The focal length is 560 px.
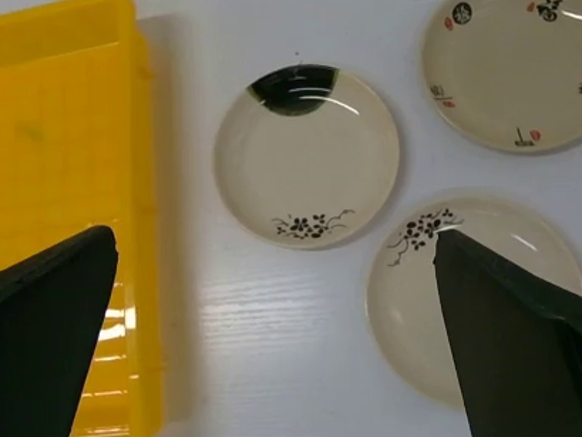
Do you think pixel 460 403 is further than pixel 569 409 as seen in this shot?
Yes

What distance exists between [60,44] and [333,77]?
25.8cm

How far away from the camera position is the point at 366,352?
42.3 cm

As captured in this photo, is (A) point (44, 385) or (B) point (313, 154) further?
(B) point (313, 154)

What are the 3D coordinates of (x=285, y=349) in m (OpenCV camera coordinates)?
(-0.004, 0.099, 0.435)

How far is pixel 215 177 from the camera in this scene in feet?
1.49

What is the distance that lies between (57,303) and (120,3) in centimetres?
39.6

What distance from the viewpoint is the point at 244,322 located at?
1.458 feet

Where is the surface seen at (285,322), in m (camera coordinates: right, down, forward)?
(-0.004, 0.079, 0.438)

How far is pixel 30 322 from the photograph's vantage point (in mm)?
105

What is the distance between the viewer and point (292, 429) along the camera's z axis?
424 mm

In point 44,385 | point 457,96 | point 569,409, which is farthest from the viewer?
point 457,96

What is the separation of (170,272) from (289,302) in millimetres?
103

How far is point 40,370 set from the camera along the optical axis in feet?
0.36

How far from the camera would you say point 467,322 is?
12.4 cm

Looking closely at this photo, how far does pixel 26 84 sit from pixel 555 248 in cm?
48.4

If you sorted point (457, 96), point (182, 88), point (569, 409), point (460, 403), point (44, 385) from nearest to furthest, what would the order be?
point (569, 409), point (44, 385), point (460, 403), point (457, 96), point (182, 88)

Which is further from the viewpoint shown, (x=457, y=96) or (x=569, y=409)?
(x=457, y=96)

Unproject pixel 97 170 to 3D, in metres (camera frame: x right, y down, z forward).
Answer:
(-0.171, -0.043, 0.491)

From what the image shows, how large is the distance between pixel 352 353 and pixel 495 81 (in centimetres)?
23.8

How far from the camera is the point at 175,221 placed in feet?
1.54

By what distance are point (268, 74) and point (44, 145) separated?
216mm

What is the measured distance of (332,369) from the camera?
1.396 ft
